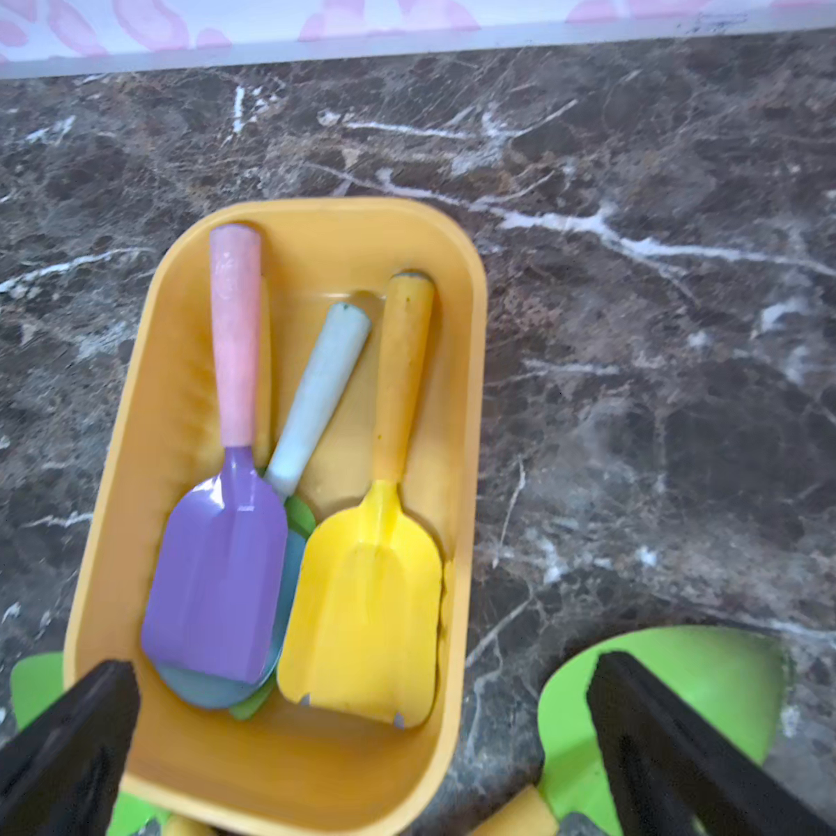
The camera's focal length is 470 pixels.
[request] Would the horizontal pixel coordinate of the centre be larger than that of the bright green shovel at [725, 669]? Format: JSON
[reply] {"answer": "no"}
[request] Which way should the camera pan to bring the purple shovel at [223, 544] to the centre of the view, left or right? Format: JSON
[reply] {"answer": "left"}
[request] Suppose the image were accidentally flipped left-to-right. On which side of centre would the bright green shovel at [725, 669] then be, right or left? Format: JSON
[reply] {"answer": "left"}
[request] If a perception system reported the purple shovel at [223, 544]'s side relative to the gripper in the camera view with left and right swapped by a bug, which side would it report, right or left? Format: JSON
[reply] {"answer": "right"}
